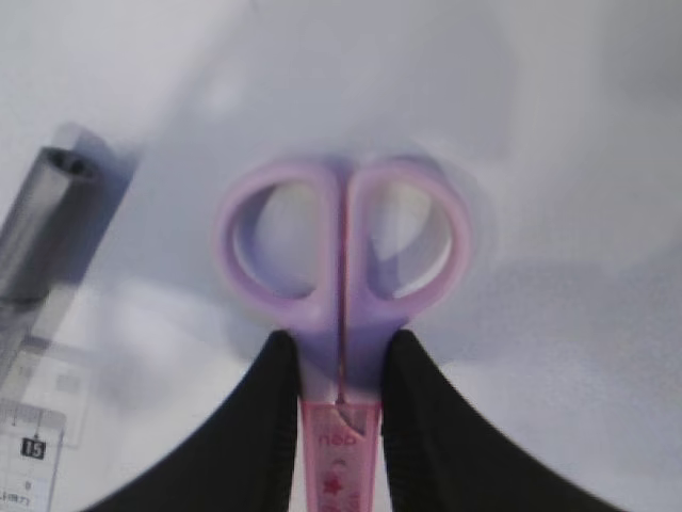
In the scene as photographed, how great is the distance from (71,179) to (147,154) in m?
0.015

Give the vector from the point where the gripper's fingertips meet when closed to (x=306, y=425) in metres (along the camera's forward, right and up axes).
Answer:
(0.001, -0.007, -0.019)

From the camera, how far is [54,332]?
12.1 cm

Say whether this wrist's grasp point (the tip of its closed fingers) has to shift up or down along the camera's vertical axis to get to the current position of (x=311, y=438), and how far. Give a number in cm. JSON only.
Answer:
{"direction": "down", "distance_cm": 2.2}

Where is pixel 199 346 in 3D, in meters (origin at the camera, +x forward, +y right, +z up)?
(0.122, -0.034, -0.026)

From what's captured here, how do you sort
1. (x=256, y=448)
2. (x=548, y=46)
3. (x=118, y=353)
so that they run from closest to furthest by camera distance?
(x=256, y=448) → (x=548, y=46) → (x=118, y=353)

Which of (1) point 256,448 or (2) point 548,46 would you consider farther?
(2) point 548,46

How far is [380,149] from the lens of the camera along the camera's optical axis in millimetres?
106

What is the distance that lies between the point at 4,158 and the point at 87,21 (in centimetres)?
3.3

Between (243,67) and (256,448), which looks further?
(243,67)

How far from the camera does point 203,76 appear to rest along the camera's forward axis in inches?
4.00

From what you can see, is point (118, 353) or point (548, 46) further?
point (118, 353)

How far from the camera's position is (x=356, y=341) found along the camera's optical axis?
11.5 centimetres

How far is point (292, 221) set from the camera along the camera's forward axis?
0.111 m

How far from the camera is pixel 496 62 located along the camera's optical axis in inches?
3.97

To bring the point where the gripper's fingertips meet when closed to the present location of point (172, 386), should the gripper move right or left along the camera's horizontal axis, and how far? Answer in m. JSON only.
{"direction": "left", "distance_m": 0.040}

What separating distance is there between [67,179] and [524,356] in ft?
0.344

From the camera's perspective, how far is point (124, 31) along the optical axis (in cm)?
9.9

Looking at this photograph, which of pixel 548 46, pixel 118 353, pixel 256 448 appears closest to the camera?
pixel 256 448

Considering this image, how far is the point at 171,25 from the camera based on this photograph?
0.324ft

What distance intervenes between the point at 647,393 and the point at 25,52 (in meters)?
0.155

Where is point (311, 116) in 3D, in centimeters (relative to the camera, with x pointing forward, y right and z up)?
(10.4, -0.6, 2.4)

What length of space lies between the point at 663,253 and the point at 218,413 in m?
0.098

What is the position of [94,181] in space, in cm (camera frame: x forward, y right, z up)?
(10.3, -4.9, 1.0)

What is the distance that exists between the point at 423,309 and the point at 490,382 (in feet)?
0.089

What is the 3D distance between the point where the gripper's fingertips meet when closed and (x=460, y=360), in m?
0.029

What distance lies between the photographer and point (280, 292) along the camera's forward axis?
0.116 m
